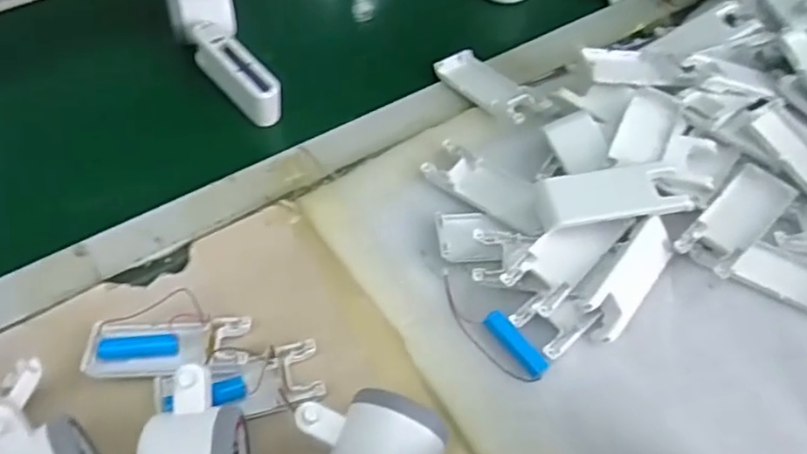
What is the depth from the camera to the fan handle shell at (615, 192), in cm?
45.9
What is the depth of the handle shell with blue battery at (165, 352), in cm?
43.3
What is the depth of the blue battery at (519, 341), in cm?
43.4
